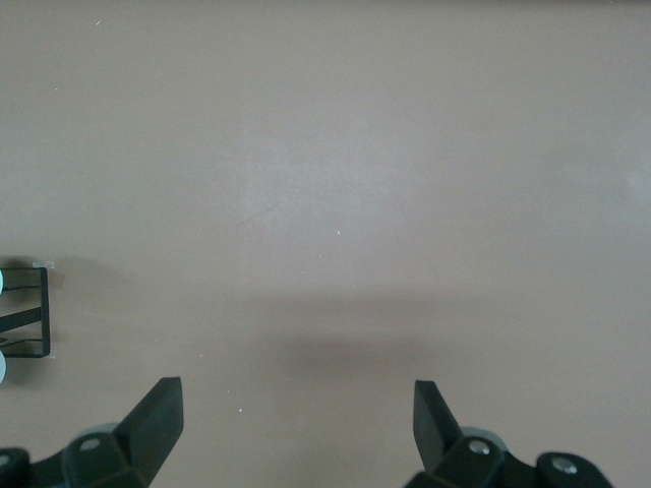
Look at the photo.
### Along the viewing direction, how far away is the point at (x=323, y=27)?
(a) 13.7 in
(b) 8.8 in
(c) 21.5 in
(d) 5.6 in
c

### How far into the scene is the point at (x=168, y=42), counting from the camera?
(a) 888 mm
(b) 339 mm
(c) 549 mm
c

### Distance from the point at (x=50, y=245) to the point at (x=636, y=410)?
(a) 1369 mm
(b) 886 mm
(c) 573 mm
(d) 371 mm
b

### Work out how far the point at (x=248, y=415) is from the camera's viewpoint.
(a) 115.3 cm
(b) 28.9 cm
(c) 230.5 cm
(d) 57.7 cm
d

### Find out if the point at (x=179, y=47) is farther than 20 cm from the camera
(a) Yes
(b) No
a

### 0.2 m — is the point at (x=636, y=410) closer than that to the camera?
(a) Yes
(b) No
b

